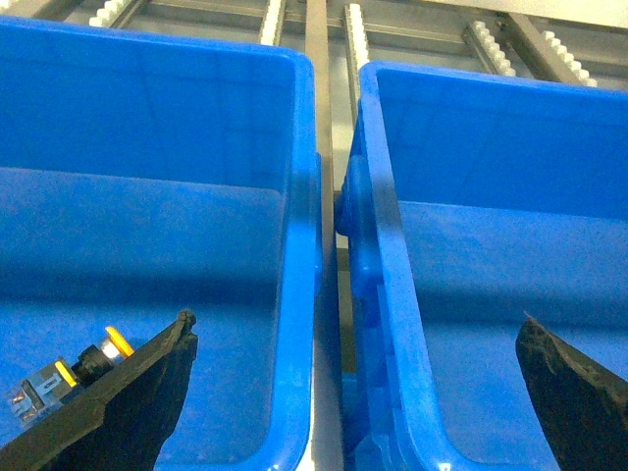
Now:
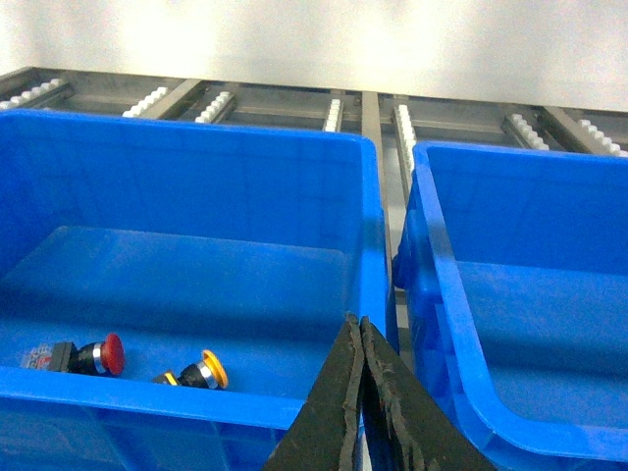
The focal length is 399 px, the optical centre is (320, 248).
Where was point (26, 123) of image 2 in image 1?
out of view
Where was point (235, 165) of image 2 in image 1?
[134, 86]
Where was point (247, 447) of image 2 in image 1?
out of view
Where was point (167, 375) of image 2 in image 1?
[57, 365]
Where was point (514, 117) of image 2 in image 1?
[476, 25]
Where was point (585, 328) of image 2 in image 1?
[531, 274]
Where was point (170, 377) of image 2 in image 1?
[61, 367]
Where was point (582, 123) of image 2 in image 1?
[546, 35]
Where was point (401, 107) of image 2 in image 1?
[353, 6]
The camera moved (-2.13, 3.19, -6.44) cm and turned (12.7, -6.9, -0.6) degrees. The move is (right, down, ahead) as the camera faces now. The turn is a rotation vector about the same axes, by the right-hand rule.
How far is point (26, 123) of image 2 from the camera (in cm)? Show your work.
In image 1: out of view, so can't triangulate
Estimated depth ≈ 43.7 cm
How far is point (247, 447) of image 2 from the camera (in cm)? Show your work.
In image 1: out of view, so can't triangulate
Estimated depth ≈ 20.6 cm
